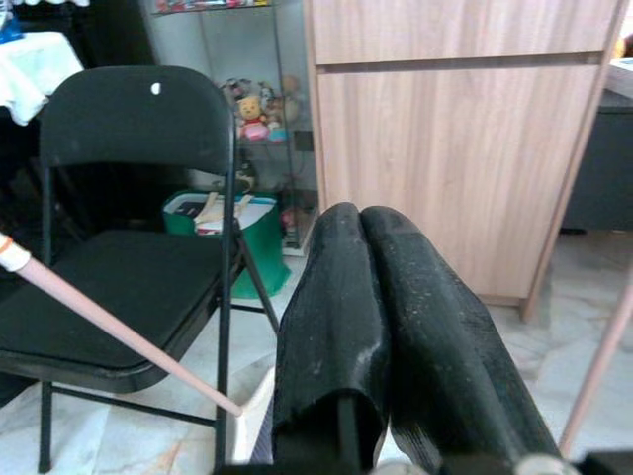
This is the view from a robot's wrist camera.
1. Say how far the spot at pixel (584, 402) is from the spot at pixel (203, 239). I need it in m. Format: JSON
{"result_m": 0.740}
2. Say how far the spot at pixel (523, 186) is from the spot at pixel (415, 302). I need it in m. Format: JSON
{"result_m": 0.964}
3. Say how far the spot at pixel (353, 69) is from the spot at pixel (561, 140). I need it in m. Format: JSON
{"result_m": 0.457}
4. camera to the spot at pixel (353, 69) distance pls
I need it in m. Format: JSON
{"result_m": 0.853}
